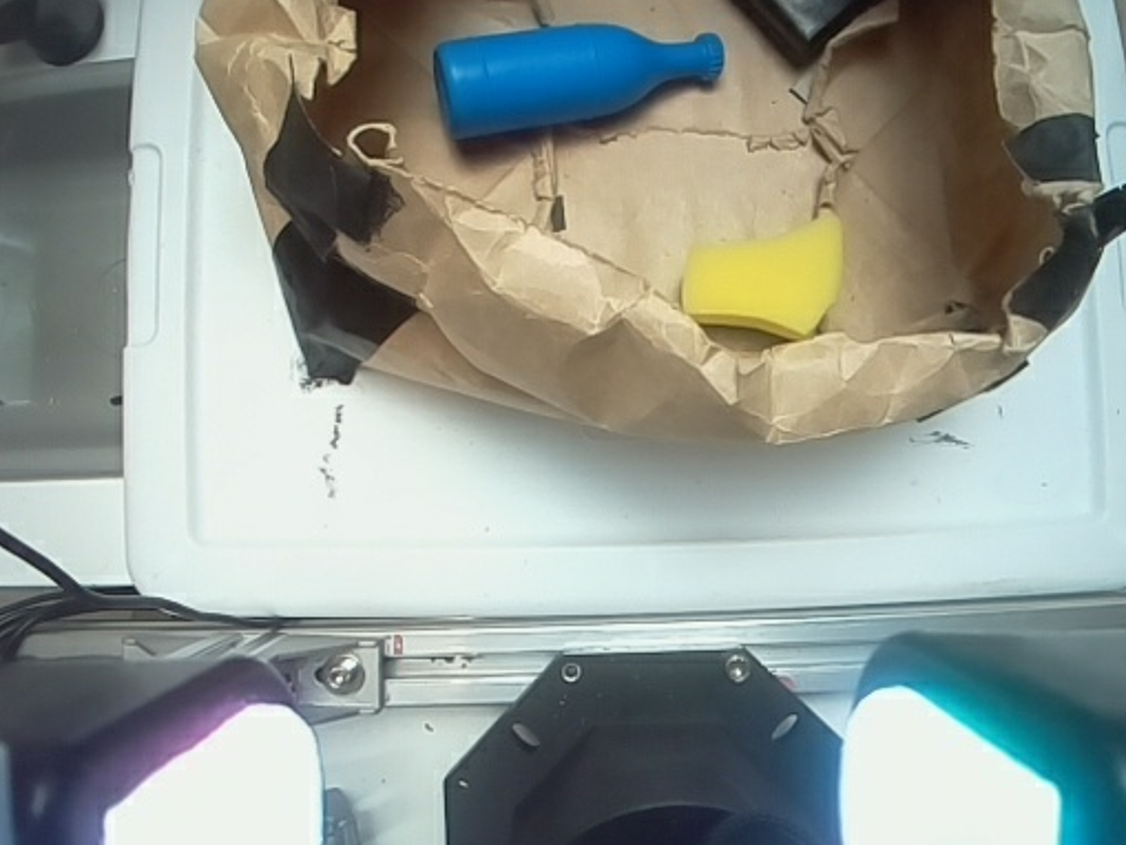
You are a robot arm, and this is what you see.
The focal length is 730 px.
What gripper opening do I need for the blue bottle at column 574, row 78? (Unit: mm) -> 35 millimeters
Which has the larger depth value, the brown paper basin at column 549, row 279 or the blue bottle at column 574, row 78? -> the blue bottle
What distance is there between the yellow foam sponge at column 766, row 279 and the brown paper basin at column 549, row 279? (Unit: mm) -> 116 millimeters
